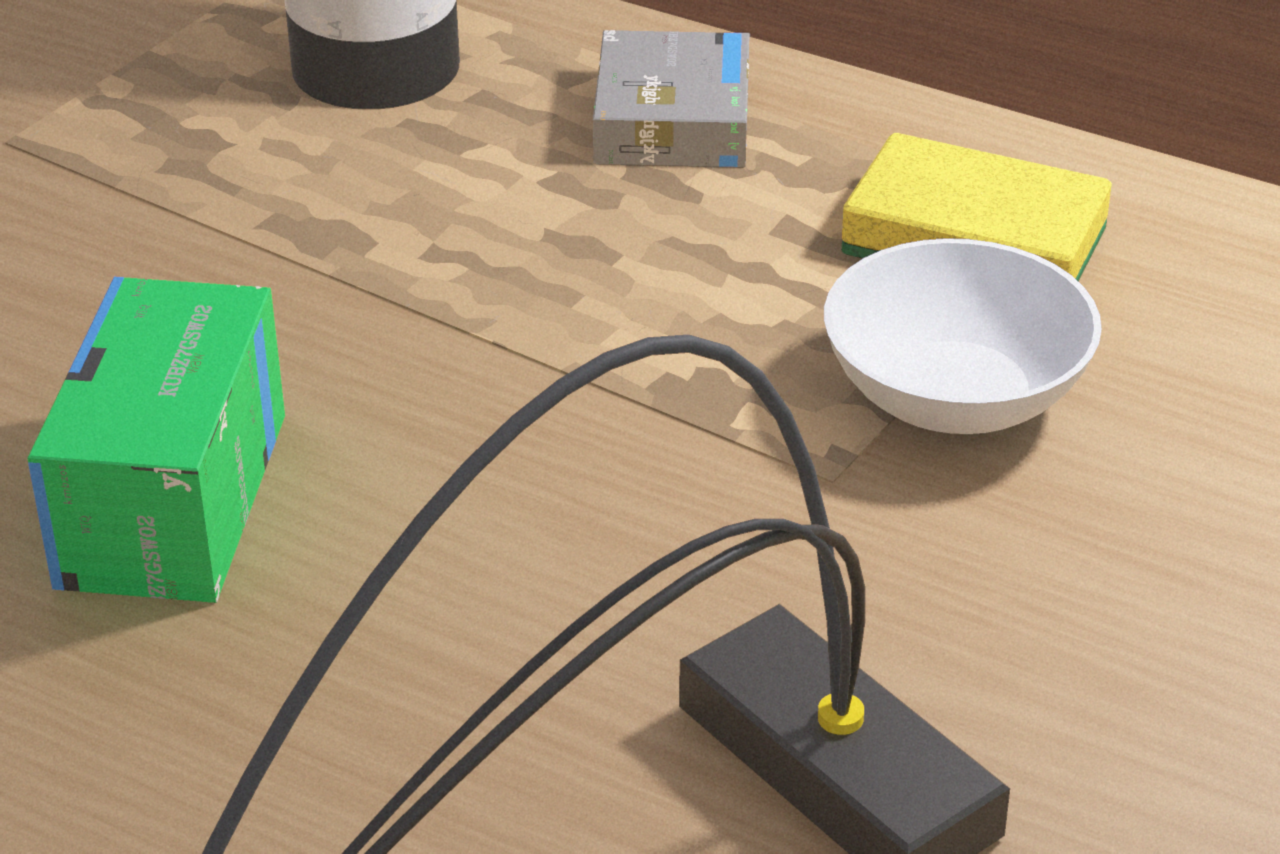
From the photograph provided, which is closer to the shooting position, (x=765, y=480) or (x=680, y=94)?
(x=765, y=480)

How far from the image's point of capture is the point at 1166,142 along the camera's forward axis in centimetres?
280.7

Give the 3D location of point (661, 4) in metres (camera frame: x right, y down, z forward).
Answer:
(0.024, -0.477, 3.037)

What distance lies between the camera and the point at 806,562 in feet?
3.62

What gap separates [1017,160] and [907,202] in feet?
0.21

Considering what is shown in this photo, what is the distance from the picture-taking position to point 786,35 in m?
2.98

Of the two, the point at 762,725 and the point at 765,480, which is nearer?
the point at 762,725

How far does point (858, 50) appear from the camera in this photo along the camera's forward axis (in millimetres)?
2956

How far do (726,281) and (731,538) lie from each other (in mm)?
181

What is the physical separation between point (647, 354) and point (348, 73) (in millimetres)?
535

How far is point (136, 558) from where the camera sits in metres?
1.07

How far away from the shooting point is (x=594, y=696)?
3.417ft

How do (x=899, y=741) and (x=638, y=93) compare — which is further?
(x=638, y=93)

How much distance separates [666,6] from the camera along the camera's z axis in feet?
9.95

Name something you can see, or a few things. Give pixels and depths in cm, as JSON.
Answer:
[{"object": "box", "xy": [671, 99], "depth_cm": 132.8}, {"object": "sponge", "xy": [974, 203], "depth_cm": 125.5}]

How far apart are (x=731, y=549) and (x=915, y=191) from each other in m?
0.49

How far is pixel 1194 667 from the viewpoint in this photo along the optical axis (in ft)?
3.45

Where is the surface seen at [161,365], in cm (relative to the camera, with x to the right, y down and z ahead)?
(-19.4, -2.5, 109.2)
